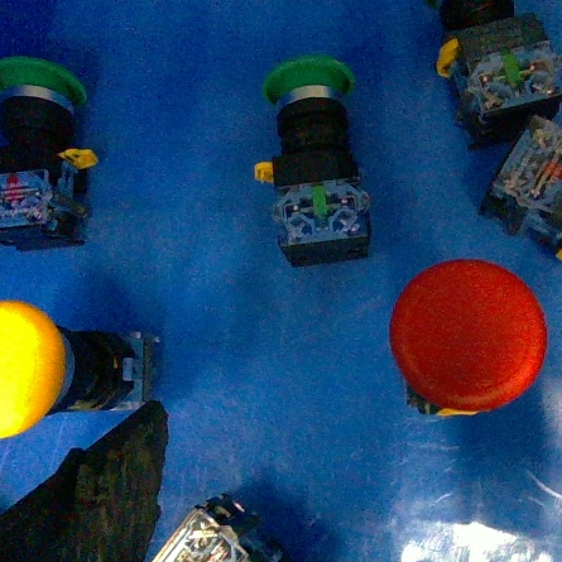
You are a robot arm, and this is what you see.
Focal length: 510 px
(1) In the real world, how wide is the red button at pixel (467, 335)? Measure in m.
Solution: approx. 0.036 m
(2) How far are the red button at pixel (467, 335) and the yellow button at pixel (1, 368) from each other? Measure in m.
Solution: approx. 0.118 m
